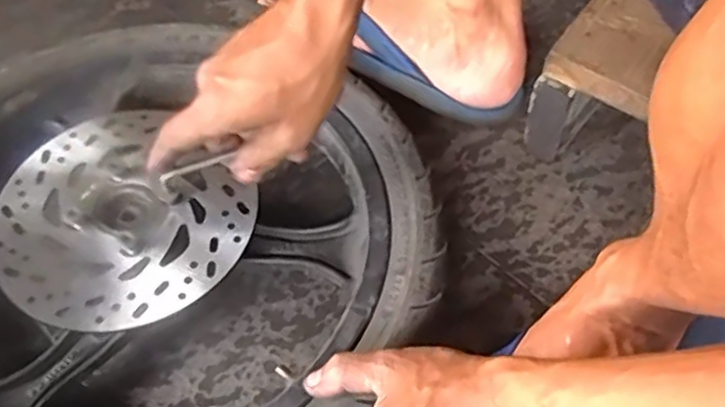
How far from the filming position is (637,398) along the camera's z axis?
0.326 m

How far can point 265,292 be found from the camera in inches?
21.78

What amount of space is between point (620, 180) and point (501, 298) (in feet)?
0.499

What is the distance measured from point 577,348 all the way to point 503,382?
0.070 meters

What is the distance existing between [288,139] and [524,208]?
239mm

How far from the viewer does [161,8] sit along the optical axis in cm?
74.1

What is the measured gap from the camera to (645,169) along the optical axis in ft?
1.918

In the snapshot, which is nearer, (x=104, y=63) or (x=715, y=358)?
(x=715, y=358)

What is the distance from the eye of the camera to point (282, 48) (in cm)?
41.0

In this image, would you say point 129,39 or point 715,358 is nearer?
point 715,358

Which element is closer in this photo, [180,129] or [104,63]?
[180,129]

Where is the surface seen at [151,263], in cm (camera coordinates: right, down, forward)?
(-14.3, 4.2, 47.0)

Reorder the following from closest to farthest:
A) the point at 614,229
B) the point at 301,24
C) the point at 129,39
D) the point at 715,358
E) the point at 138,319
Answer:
the point at 715,358
the point at 301,24
the point at 138,319
the point at 614,229
the point at 129,39

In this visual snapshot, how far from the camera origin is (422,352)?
0.424m

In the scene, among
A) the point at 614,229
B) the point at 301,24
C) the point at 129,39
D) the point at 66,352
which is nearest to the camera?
the point at 301,24

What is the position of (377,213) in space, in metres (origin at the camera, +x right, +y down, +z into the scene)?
(0.012, 0.008, 0.518)

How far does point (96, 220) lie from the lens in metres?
0.491

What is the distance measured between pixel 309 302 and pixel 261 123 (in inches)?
6.99

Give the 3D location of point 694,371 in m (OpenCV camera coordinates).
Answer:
(0.155, 0.078, 0.313)

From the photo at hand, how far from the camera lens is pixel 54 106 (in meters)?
0.601

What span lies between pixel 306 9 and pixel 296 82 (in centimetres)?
4.1

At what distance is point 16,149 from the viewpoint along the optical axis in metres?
0.587
